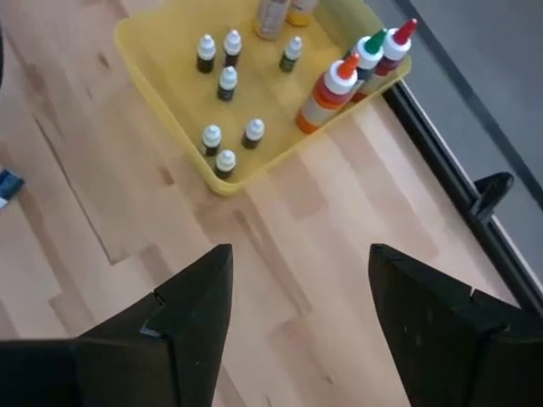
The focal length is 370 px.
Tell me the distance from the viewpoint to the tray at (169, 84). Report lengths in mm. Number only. 394
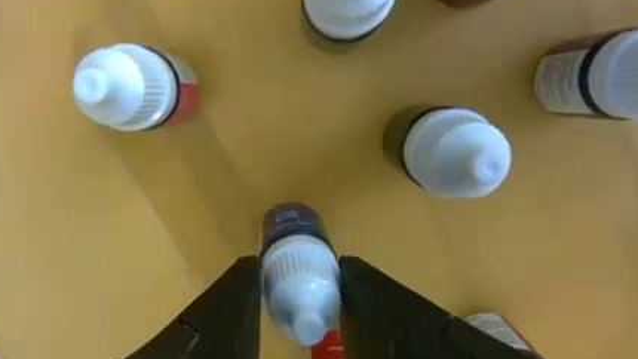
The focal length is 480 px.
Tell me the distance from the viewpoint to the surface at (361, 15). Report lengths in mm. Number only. 95
